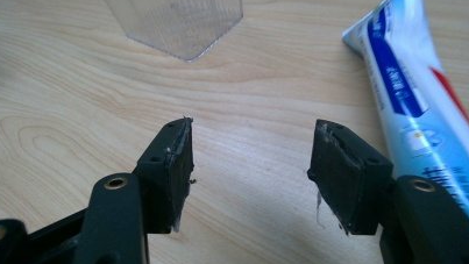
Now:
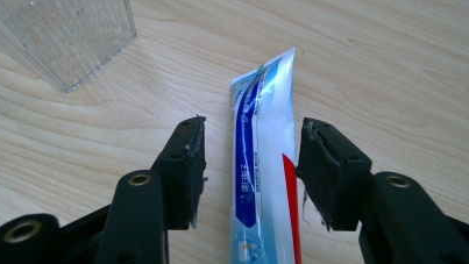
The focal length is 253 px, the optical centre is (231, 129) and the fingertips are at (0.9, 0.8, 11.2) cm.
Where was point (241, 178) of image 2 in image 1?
[391, 79]
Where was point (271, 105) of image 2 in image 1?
[404, 23]
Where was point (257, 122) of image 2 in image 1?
[392, 39]
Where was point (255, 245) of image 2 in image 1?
[431, 132]
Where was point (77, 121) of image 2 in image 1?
[203, 80]
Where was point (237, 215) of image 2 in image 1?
[397, 111]
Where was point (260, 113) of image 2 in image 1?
[393, 29]
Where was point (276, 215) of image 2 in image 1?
[445, 110]
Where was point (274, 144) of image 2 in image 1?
[417, 59]
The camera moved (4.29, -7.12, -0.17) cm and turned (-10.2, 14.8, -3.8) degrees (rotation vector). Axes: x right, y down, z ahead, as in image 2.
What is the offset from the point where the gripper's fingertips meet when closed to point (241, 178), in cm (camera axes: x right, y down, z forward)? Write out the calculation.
In image 1: (391, 79)
Lens distortion: small
With the camera's turn undone = (391, 79) rotated by (10.2, -14.8, 3.8) degrees = (320, 47)
Parallax in y = 47 − 178 = -131 px
Pixels from centre = 47 − 129 = -82 px
Depth = (focal length × move down − pixels from centre × move ahead) / parallax = (253 × (-7.12) − (-82) × (-0.17)) / (-131) = (-1801.36 − 13.94) / (-131) = -1815.3 / (-131) = 13.9 cm
Right of the camera = (x − centre x) × depth / focal length = (241 − 231) × 13.9 / 253 = 0.5 cm
Down from the camera = (y − centre y) × depth / focal length = (178 − 129) × 13.9 / 253 = 2.7 cm
From the fingertips = (right, down, depth) − fingertips = (0.5, 2.7, 13.9) − (0.9, 0.8, 11.2) = (-0.4, 1.9, 2.7) cm
Between the fingers? no
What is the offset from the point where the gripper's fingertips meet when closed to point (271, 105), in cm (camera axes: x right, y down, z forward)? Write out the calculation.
In image 1: (404, 23)
Lens distortion: small
With the camera's turn undone = (404, 23) rotated by (10.2, -14.8, 3.8) degrees = (338, -6)
Parallax in y = -6 − 105 = -111 px
Pixels from centre = -6 − 129 = -135 px
Depth = (focal length × move down − pixels from centre × move ahead) / parallax = (253 × (-7.12) − (-135) × (-0.17)) / (-111) = (-1801.36 − 22.95) / (-111) = -1824.31 / (-111) = 16.4 cm
Right of the camera = (x − centre x) × depth / focal length = (271 − 231) × 16.4 / 253 = 2.6 cm
Down from the camera = (y − centre y) × depth / focal length = (105 − 129) × 16.4 / 253 = -1.6 cm
From the fingertips = (right, down, depth) − fingertips = (2.6, -1.6, 16.4) − (0.9, 0.8, 11.2) = (1.7, -2.4, 5.2) cm
Between the fingers? no
